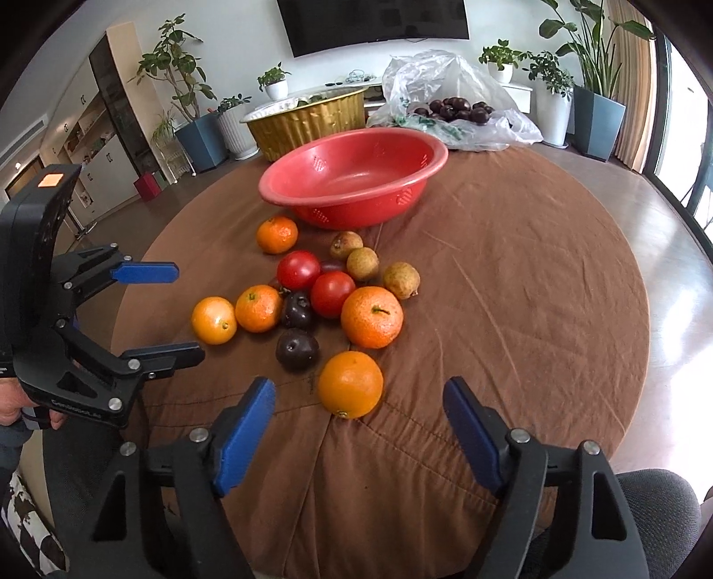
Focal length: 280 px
What is the distance between the camera and the point at (219, 95)? A rough figure will do.
=> Approximately 159 cm.
For this image, determine the depth of the point at (465, 206). A rough figure will do.
=> Approximately 26 cm.
Find the distance between the point at (465, 511) and the camera. A rough figure will do.
=> Approximately 11 cm.
Of the two, the point at (295, 217) and the point at (464, 468), which one is farther back?
=> The point at (295, 217).
the point at (302, 273) or the point at (288, 106) nearer to camera
=> The point at (302, 273).
